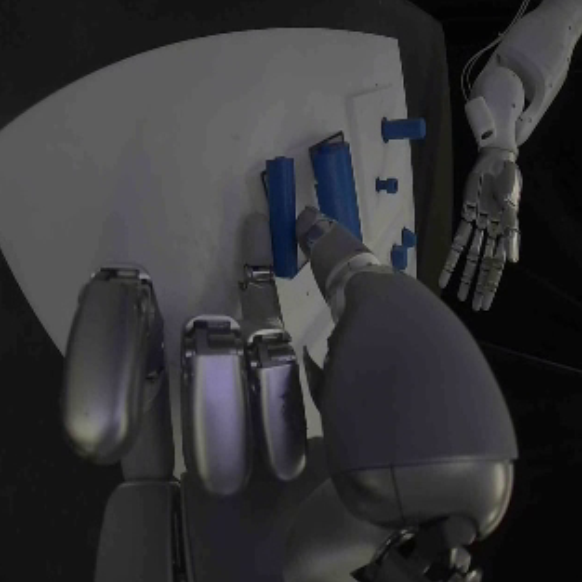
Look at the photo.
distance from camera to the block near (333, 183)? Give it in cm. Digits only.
15
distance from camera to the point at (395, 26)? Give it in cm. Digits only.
25
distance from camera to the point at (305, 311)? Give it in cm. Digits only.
20
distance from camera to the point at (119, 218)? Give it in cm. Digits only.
10
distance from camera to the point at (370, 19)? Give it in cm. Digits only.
21
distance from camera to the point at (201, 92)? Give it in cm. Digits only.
11
